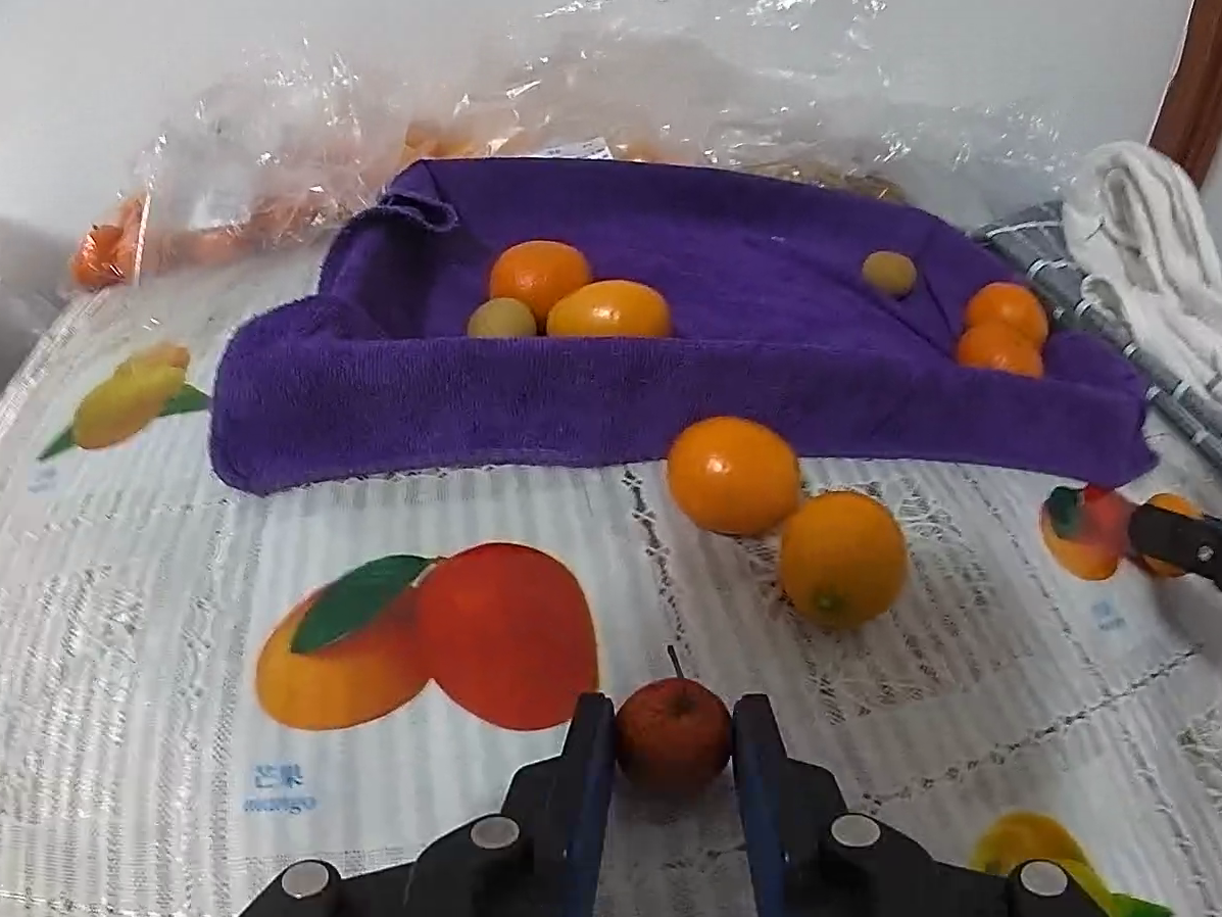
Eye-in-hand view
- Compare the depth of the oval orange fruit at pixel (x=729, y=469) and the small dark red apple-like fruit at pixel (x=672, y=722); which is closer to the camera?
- the small dark red apple-like fruit
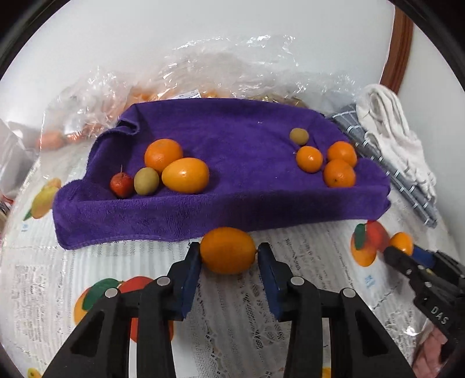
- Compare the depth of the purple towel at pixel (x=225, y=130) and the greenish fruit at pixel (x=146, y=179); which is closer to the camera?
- the greenish fruit
